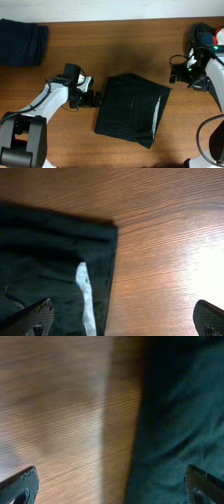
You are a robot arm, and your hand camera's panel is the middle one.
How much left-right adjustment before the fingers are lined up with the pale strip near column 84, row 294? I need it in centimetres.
left by 6.5 centimetres
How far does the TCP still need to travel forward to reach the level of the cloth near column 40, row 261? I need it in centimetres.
13.6 centimetres
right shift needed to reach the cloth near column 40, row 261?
no
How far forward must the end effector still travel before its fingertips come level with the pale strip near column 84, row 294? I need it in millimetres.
129 millimetres
